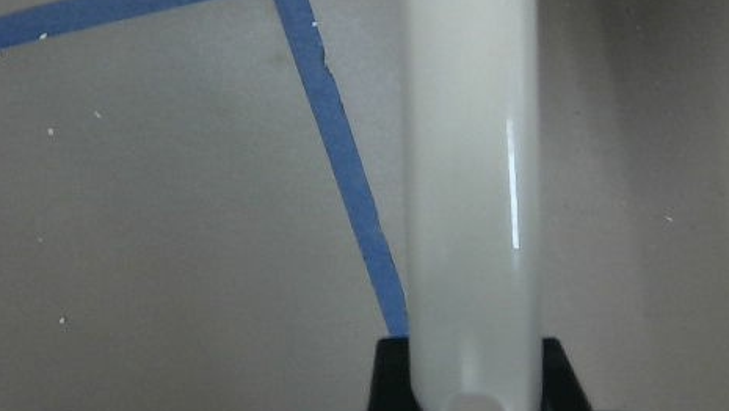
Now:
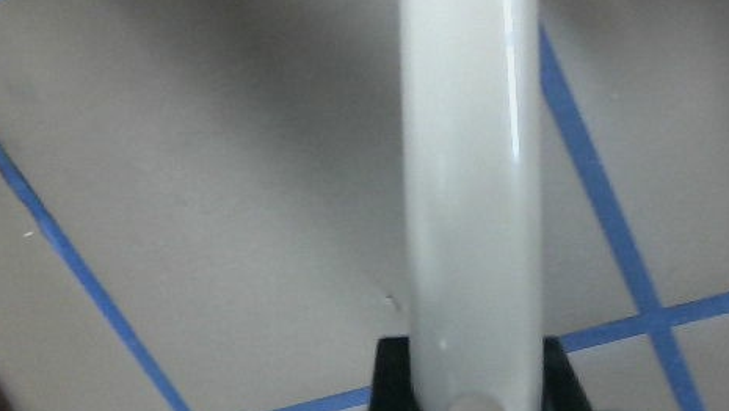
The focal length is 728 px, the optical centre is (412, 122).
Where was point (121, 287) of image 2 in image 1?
out of view
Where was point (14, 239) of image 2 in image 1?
out of view
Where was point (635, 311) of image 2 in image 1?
out of view
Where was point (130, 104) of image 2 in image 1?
out of view
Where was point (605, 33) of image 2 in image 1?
out of view
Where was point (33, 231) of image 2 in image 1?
out of view
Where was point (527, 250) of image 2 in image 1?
moved
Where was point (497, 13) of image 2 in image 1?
moved
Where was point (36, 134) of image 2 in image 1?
out of view
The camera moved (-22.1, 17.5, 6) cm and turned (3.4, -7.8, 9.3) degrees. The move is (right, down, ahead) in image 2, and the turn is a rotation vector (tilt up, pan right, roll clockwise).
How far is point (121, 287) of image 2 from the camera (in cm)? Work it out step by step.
Same point in image 1: out of view, so can't triangulate
Depth by eye ~ 34.6 cm
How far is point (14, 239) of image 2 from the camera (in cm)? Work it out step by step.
Same point in image 1: out of view, so can't triangulate
Depth by eye ~ 34.7 cm
